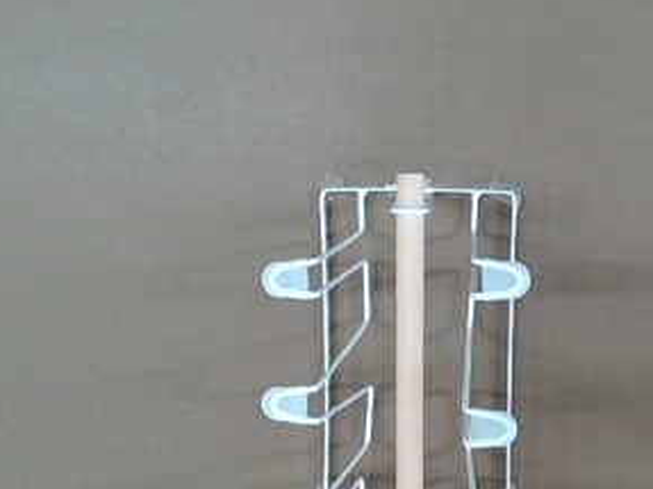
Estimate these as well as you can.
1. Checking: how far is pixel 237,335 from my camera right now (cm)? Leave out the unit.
63.3
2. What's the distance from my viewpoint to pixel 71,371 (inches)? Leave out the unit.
25.7
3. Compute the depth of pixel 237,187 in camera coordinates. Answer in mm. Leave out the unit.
623
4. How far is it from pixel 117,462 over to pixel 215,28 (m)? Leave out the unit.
0.315
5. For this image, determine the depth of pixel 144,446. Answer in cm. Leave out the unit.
65.1
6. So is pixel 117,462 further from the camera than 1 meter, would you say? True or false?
False.
